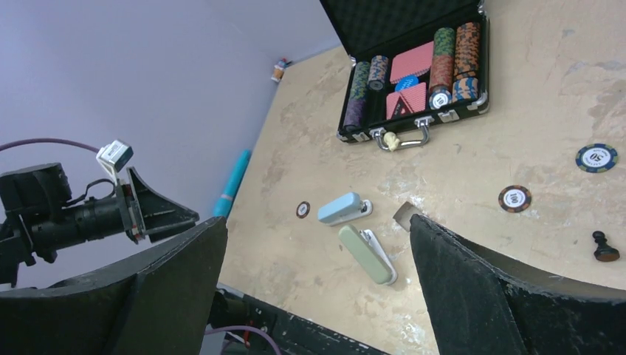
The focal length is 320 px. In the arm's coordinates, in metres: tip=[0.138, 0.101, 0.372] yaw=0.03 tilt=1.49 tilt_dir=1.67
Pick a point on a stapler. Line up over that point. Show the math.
Stapler: at (346, 208)
Going straight down, the gripper lands at: (523, 347)
Gap right in the picture: about -0.193 m
Gap up in the picture: about 0.240 m
Picture right, in the arm's axes = (cos(yaw), sin(yaw)) = (cos(0.03), sin(0.03)) = (1.000, 0.030)
Picture up, in the arm's axes = (-sin(yaw), cos(yaw)) = (-0.030, 1.000)
Move = gap right * picture right + gap up * picture up = -0.193 * (1.000, 0.030) + 0.240 * (-0.030, 1.000) = (-0.200, 0.234) m
New position = tip + move = (0.138, 0.101) + (-0.200, 0.234) = (-0.062, 0.335) m
Length of the move = sqrt((-0.200)^2 + 0.234^2) = 0.308 m
Lined up to begin with (within 0.02 m)? 0.308 >= 0.02, so no
